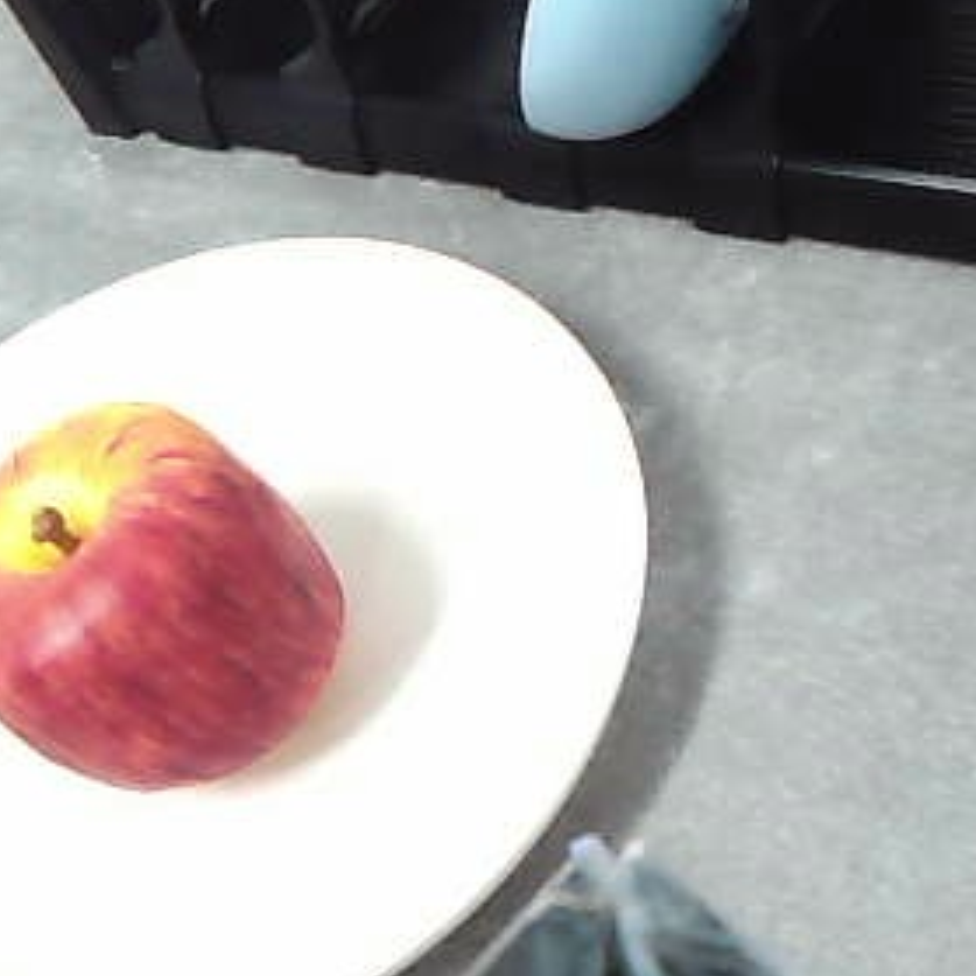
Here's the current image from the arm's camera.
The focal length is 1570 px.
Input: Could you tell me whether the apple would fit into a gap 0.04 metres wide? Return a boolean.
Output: false
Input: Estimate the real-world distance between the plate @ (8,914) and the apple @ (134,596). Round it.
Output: 0.08 metres
